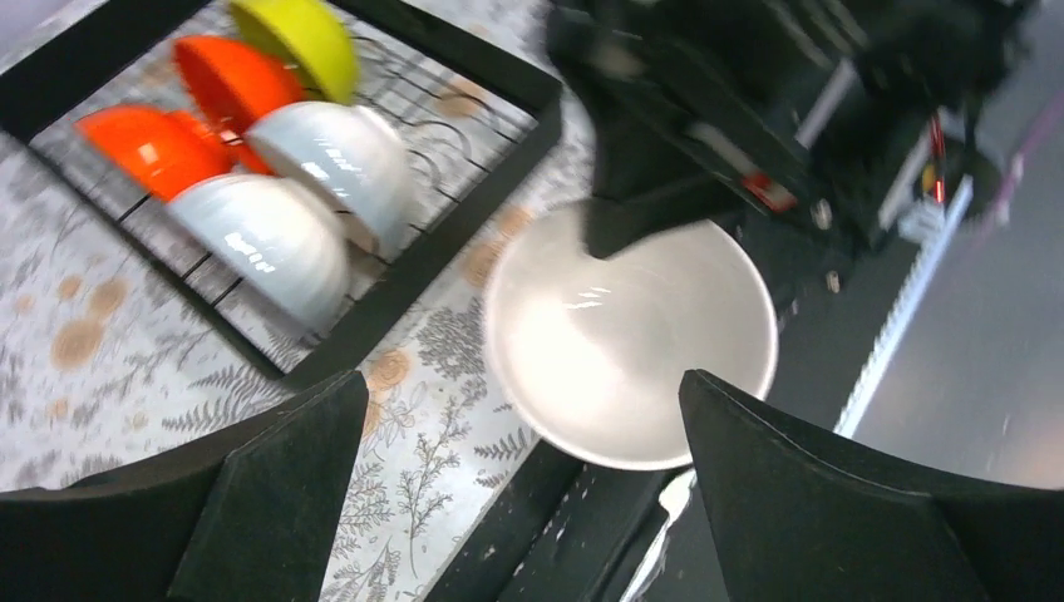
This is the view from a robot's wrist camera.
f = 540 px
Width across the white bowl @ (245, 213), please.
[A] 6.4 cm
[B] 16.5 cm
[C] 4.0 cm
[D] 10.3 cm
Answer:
A
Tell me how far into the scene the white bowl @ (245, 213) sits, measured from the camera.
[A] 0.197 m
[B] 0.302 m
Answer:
B
